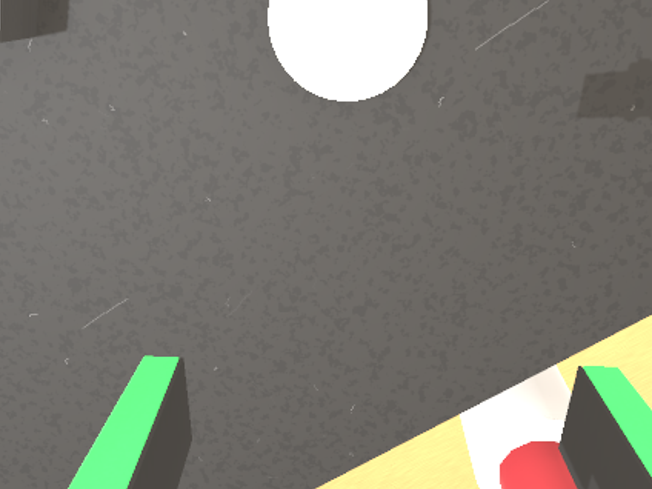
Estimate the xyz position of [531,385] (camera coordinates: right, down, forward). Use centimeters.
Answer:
(15.3, 10.5, 43.1)

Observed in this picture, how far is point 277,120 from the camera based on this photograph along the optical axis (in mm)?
336

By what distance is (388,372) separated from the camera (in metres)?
0.41

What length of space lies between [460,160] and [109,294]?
0.812 feet

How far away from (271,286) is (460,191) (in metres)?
0.14

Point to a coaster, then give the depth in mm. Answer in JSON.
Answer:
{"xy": [348, 23], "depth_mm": 309}

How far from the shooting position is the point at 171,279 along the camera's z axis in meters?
0.38

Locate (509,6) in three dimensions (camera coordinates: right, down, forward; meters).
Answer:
(0.099, -0.128, 0.306)

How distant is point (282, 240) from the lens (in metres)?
0.37

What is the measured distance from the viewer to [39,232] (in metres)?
0.37

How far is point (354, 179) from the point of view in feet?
1.15

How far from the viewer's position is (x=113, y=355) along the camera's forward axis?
41.2 centimetres

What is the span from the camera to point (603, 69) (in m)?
0.32

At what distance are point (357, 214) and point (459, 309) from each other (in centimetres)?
9.6
